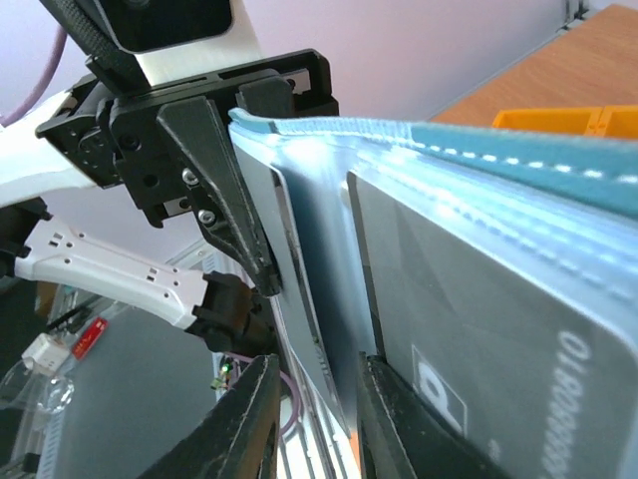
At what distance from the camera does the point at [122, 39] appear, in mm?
137 millimeters

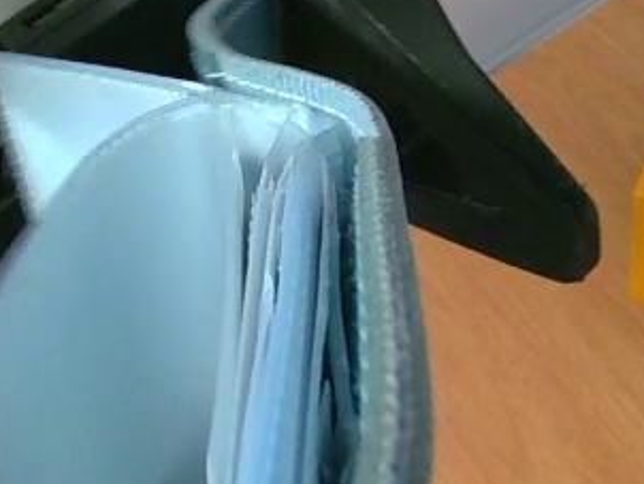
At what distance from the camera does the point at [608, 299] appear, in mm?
542 millimeters

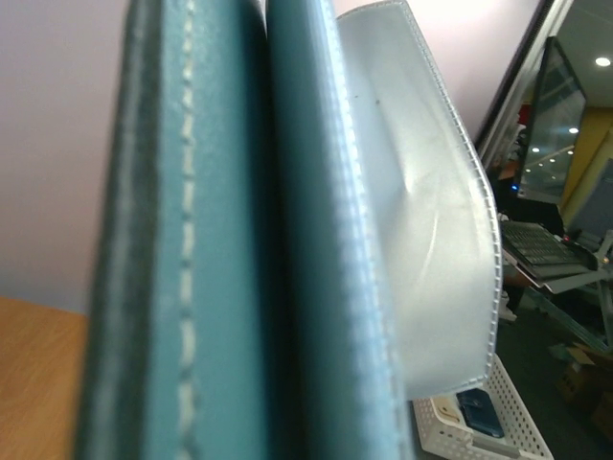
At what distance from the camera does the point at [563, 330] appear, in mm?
3709 millimeters

